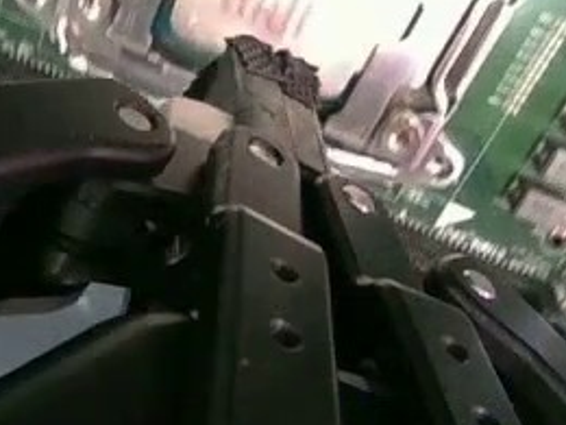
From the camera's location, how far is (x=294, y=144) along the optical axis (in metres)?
0.132

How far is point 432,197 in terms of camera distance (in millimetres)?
195

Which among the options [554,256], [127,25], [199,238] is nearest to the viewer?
[199,238]

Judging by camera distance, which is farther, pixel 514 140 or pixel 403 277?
pixel 514 140

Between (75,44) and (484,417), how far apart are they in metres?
0.120

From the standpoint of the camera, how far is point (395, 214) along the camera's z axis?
0.647 feet

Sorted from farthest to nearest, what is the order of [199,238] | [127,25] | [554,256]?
[554,256] → [127,25] → [199,238]

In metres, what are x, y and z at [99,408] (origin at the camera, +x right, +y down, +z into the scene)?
(-0.016, 0.017, 0.073)

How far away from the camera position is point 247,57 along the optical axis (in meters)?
0.148

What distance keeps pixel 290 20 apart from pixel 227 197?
0.238ft

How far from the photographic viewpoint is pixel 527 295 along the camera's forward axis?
0.200 m

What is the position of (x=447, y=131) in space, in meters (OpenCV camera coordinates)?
(0.034, -0.017, 0.187)

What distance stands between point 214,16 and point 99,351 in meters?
0.102

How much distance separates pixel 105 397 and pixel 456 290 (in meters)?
0.060

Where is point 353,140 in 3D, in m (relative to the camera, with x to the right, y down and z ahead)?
(0.014, -0.015, 0.182)

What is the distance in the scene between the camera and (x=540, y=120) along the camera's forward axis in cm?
18.4

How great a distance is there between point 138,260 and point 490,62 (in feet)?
0.320

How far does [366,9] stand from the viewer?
0.166 meters

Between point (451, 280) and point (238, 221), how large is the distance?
3.9cm

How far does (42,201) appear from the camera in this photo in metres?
0.102

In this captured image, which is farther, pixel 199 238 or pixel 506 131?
pixel 506 131

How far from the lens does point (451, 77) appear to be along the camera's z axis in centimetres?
17.5
